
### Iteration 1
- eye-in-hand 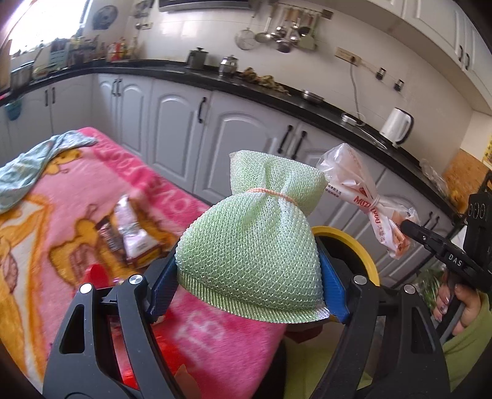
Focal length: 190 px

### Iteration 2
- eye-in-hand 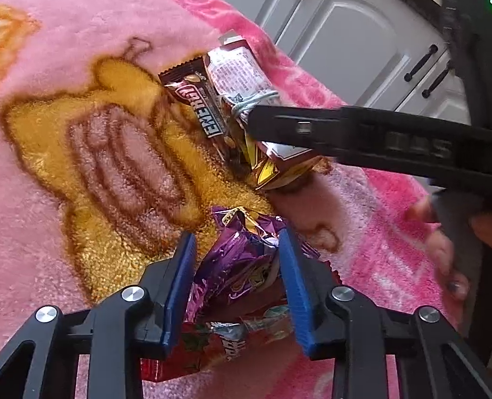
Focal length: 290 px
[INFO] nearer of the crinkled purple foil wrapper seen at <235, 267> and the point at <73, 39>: The crinkled purple foil wrapper seen at <235, 267>
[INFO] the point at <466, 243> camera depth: 0.113 m
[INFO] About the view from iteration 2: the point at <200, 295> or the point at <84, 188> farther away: The point at <84, 188>
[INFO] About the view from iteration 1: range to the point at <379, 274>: 0.838 m
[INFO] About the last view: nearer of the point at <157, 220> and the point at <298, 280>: The point at <298, 280>
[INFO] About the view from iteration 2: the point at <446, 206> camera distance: 0.120 m
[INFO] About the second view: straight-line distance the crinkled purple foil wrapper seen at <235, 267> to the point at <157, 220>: 0.050 m
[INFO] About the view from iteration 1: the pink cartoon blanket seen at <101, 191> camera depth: 0.302 m
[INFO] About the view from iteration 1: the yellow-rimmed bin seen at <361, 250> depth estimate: 0.462 m
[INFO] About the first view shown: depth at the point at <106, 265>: 0.205 m
